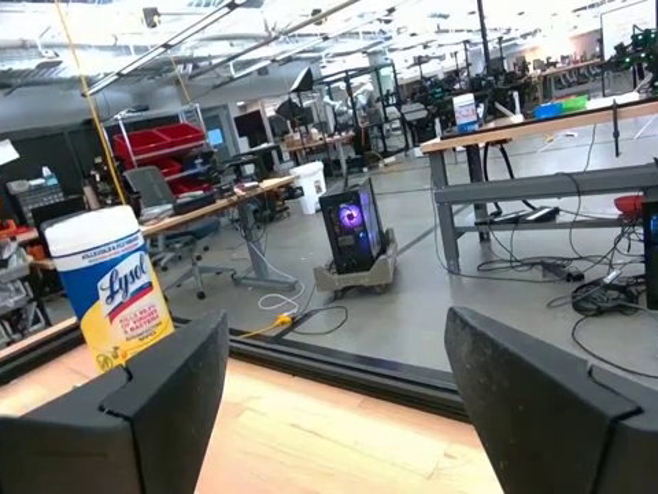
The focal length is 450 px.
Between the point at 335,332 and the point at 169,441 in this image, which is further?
the point at 335,332

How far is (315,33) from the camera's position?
15.819 feet

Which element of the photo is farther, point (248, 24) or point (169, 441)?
point (248, 24)

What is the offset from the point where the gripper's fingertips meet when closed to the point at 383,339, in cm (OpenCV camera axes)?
(24.7, 41.6, 201.5)

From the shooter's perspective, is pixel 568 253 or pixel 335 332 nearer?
pixel 335 332

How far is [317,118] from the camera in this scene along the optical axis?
15.670 feet

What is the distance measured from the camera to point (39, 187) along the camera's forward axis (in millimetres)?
3696

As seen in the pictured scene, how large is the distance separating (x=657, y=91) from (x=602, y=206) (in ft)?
2.287

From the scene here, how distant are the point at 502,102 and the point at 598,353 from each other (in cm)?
124.7

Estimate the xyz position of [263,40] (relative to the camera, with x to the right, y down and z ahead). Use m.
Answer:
(-0.700, -2.194, 4.717)

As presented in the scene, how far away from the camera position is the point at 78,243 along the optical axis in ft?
1.582

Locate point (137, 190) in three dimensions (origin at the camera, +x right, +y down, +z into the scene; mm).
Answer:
(-1453, -431, 3282)

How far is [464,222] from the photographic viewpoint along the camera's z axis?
9.352ft

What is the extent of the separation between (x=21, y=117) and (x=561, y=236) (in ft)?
15.758

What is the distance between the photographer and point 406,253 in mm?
3182

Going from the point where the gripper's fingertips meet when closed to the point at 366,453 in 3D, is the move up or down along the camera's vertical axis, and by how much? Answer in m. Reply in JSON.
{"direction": "down", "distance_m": 0.139}

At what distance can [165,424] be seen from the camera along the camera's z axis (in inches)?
2.63

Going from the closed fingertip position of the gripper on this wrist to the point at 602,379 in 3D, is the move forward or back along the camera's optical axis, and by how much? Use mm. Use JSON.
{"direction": "back", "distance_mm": 38}

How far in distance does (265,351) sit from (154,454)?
469mm

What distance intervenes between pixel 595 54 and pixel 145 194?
161.86 inches

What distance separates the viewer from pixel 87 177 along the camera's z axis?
4.278 metres

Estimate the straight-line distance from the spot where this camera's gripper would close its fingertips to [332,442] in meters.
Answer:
0.291

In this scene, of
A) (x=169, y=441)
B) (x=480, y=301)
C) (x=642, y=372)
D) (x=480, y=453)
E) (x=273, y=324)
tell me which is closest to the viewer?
(x=169, y=441)

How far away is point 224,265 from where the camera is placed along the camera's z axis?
372.1 cm

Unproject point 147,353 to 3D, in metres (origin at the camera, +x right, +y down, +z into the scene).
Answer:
(-0.032, 0.019, 0.077)

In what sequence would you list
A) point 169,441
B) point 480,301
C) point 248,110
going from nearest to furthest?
point 169,441, point 480,301, point 248,110

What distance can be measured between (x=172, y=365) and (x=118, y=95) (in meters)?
5.204
